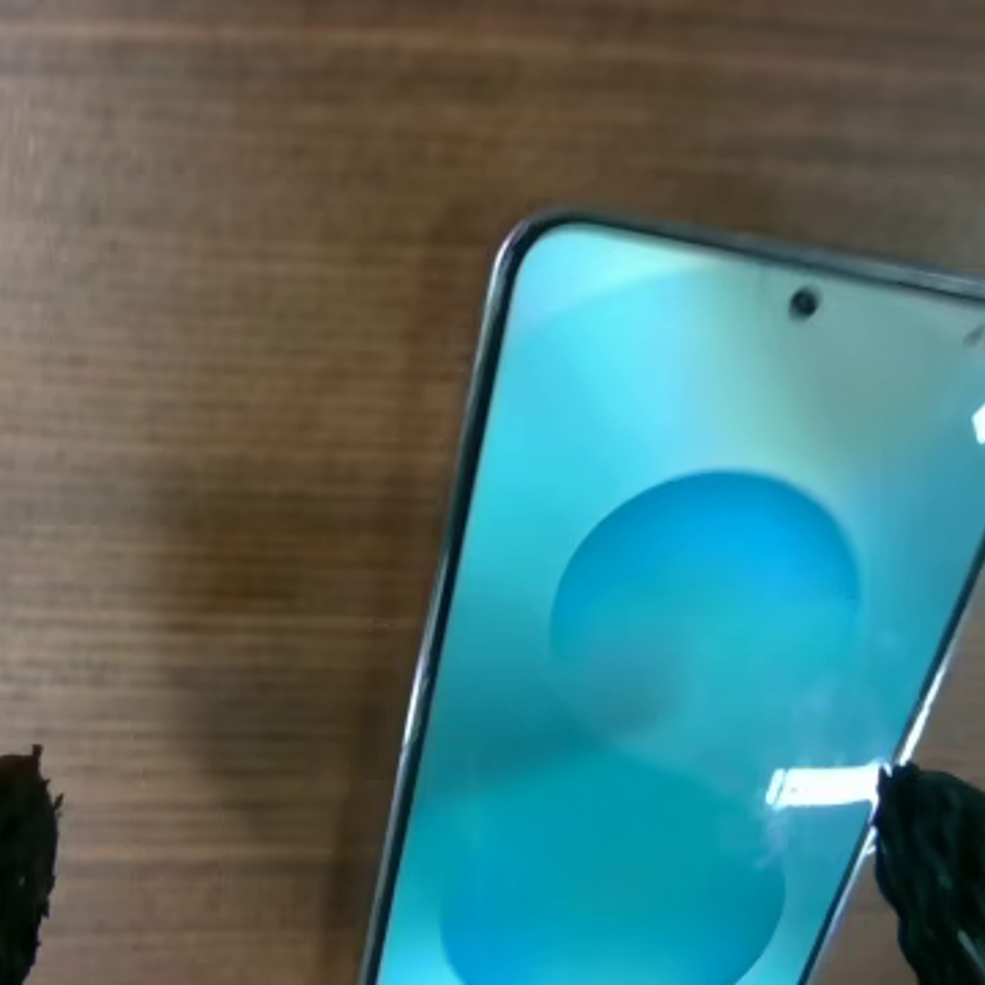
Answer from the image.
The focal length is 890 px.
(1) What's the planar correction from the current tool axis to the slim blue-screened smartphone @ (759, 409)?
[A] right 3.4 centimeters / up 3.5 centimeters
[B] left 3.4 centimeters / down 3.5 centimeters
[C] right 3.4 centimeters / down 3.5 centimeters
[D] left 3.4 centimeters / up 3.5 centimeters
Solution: [A]
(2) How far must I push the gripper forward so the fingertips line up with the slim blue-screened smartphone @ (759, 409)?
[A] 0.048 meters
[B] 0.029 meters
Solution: [B]
